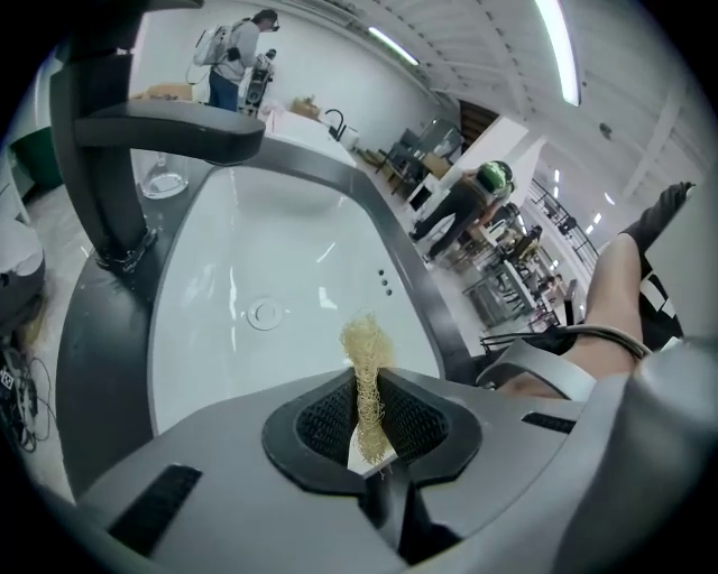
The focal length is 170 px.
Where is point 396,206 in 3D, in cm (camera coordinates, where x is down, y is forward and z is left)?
(-150.6, 303.4, -58.6)

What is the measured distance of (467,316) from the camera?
221.2 cm

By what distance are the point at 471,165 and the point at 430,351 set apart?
3.996m

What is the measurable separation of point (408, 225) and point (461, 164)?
182.1cm

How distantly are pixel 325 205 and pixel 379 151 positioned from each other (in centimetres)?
583.4

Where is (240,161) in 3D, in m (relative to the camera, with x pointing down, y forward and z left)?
(-0.226, 0.227, 0.227)

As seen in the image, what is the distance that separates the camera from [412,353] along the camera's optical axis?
21.2 centimetres

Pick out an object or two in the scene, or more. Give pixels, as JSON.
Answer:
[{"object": "straw-coloured mesh scrubber", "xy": [365, 357]}]

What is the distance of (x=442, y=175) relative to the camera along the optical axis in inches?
117.63

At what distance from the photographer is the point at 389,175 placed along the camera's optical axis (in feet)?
12.770

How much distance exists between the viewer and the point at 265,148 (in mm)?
286

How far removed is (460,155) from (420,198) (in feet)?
7.297

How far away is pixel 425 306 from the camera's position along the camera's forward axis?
270 millimetres

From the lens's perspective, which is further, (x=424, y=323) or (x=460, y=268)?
(x=460, y=268)

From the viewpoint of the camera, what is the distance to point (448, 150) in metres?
3.209

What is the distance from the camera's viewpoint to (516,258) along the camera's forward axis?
2.601 metres

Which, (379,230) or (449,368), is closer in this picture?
(449,368)

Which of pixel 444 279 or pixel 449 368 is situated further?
pixel 444 279
